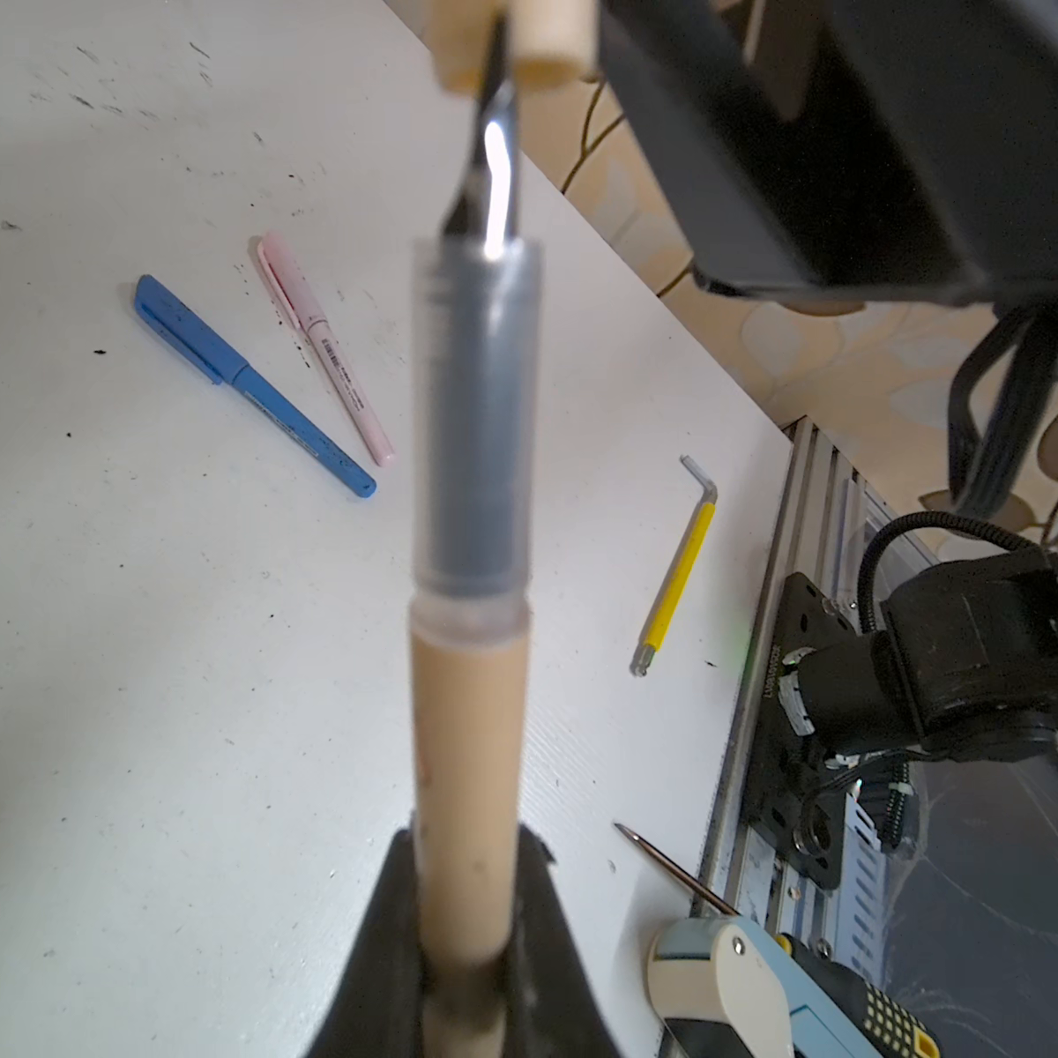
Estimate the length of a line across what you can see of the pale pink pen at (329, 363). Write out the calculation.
Actual span ≈ 13.6 cm
Endpoints: (263, 237), (383, 466)
Span in the image = √((383 − 263)² + (466 − 237)²) = 259 px
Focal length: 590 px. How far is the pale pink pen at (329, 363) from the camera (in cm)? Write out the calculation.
Depth = focal length × actual span / span in the image = 590 × 13.6 / 259 = 31.0 cm
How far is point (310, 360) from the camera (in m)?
0.312
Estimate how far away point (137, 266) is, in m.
0.283
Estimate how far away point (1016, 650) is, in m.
0.279
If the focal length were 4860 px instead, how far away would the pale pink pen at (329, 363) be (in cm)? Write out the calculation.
Depth = focal length × actual span / span in the image = 4860 × 13.6 / 259 = 255.2 cm
